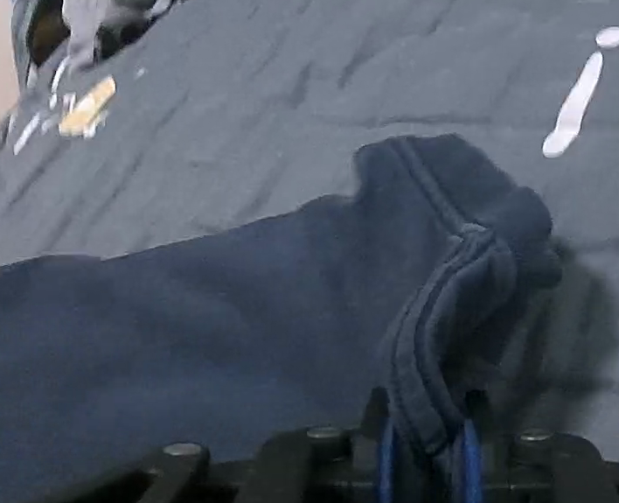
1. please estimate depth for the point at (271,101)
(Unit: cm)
about 35.4 cm
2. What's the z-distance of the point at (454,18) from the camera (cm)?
about 30.8 cm
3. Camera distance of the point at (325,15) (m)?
about 0.385 m
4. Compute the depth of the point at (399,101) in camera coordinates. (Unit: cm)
about 29.0 cm
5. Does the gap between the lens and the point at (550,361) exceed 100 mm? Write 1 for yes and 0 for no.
1
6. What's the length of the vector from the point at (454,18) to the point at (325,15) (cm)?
about 10.3 cm
